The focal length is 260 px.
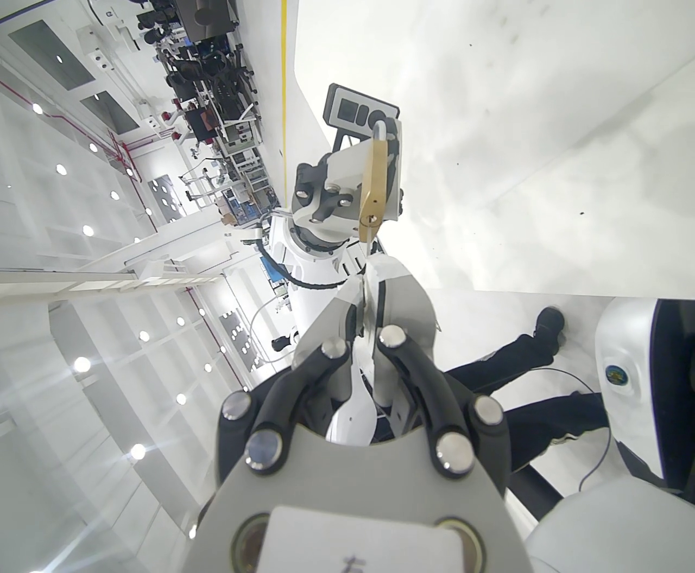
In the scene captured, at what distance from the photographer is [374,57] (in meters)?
0.354

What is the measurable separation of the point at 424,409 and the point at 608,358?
0.718 metres

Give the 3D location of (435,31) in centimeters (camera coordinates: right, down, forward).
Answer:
(8.3, -24.8, 25.4)

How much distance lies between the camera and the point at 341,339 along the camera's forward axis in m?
0.089

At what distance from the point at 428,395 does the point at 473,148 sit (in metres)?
0.302

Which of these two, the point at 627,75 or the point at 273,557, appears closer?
the point at 273,557

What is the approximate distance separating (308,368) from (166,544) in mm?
4386

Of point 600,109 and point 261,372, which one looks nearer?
point 600,109

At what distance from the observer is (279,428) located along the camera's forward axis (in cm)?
6.3

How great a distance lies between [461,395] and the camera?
3.00 inches

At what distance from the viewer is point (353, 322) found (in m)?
0.105

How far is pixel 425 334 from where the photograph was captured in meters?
0.100

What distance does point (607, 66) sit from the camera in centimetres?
16.1

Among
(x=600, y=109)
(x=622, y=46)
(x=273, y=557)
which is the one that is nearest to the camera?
(x=273, y=557)

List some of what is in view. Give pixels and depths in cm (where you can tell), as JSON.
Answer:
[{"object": "keyhole", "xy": [371, 218], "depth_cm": 14.6}, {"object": "key", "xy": [368, 244]}]

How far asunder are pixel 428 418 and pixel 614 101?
9.79 inches

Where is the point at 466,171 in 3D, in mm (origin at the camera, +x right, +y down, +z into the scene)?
(138, -125, 315)

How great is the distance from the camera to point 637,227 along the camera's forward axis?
0.643ft
